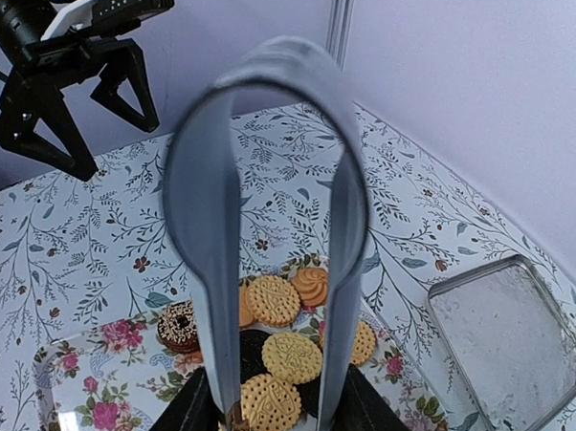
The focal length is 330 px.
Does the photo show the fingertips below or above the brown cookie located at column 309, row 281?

In the photo, the fingertips are below the brown cookie located at column 309, row 281.

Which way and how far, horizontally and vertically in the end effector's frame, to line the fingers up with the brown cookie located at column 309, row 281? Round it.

Shift 0.03m right and 0.09m down.

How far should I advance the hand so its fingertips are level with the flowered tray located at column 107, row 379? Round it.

About 0.08m along the axis.

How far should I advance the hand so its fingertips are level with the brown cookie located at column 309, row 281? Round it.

About 0.17m along the axis.

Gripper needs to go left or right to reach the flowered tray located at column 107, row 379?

Left!

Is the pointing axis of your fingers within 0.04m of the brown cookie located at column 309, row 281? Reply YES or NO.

NO

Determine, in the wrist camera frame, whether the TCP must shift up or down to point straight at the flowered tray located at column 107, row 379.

Should be down.

